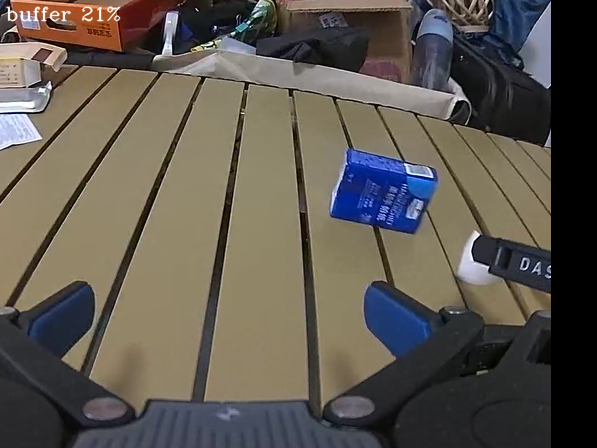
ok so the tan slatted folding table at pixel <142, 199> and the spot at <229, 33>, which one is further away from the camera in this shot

the spot at <229, 33>

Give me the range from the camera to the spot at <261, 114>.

around 48.5 centimetres

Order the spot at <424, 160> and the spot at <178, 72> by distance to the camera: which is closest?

the spot at <424, 160>

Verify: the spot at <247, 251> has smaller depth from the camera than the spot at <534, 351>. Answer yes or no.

no

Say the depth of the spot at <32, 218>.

around 28.0 centimetres

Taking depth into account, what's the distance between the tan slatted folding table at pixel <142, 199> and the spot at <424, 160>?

around 31.6 centimetres

